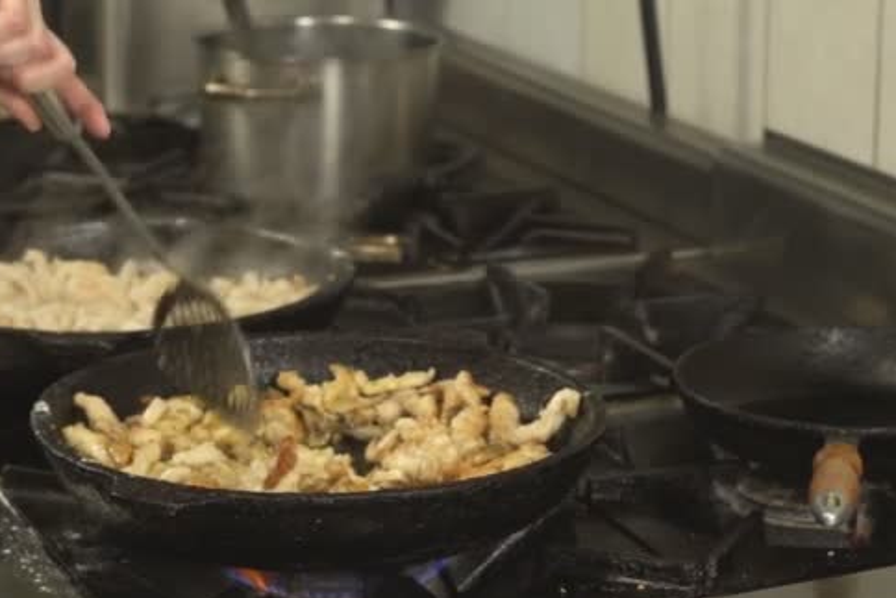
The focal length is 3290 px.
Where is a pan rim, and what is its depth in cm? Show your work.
Pixel: (319, 498)
Endpoints: (41, 443), (602, 421)
Size in the image = √((602 - 41)² + (443 - 421)²) = 561 px
Physical size ≈ 34.6 cm
Depth = focal length × physical size / size in the image = 3290 × 34.6 / 561 = 202.9 cm
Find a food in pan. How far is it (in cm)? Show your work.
Pixel: (326, 436)
Endpoints: (71, 443), (578, 410)
Size in the image = √((578 - 71)² + (443 - 410)²) = 508 px
Physical size ≈ 32.2 cm
Depth = focal length × physical size / size in the image = 3290 × 32.2 / 508 = 208.5 cm
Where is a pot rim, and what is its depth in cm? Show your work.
Pixel: (330, 21)
Endpoints: (197, 39), (441, 36)
Size in the image = √((441 - 197)² + (39 - 36)²) = 244 px
Physical size ≈ 20.7 cm
Depth = focal length × physical size / size in the image = 3290 × 20.7 / 244 = 279.1 cm
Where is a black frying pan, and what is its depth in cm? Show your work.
Pixel: (321, 511)
Endpoints: (54, 467), (587, 456)
Size in the image = √((587 - 54)² + (467 - 456)²) = 533 px
Physical size ≈ 31.1 cm
Depth = focal length × physical size / size in the image = 3290 × 31.1 / 533 = 192.0 cm
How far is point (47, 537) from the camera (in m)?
2.06
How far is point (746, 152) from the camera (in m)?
2.55
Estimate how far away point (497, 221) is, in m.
2.69
